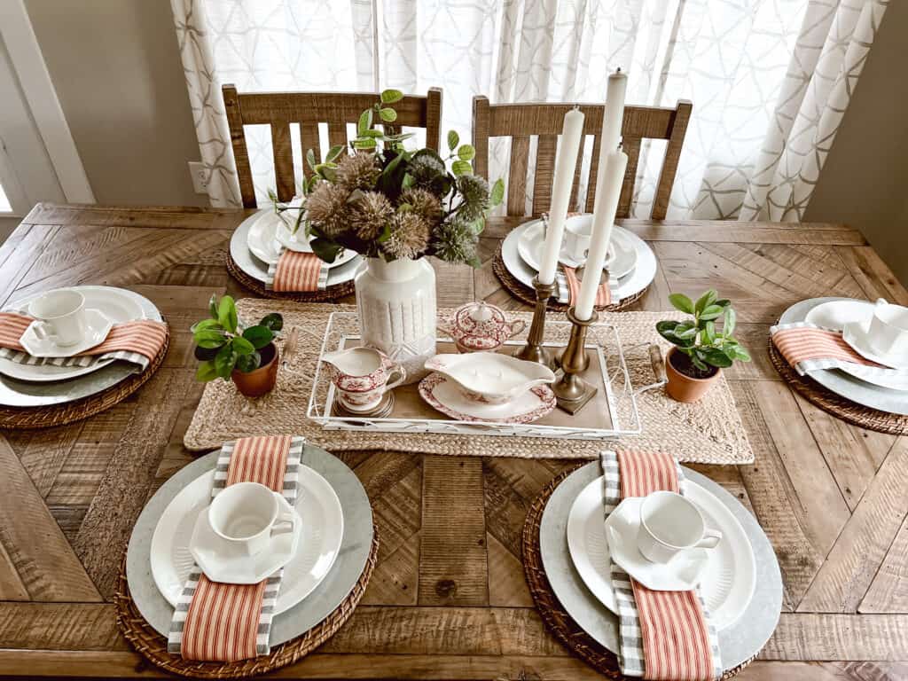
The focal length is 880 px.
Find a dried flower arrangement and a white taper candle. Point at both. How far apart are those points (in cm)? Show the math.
Dried flower arrangement: pixel (393, 197), depth ≈ 124.9 cm
White taper candle: pixel (560, 192), depth ≈ 126.9 cm
Difference across the image ≈ 23.9 cm
Depth difference = 126.9 − 124.9 = 2.0 cm
Total distance = √(difference across the image² + depth difference²) = √(23.9² + 2.0²) = 24.0 cm
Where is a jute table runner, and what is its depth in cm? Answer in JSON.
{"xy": [293, 393], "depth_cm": 144.7}
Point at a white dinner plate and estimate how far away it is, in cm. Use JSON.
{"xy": [716, 576], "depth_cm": 118.3}
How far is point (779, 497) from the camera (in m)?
1.320
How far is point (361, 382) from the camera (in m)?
1.318
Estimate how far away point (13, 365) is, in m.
1.432
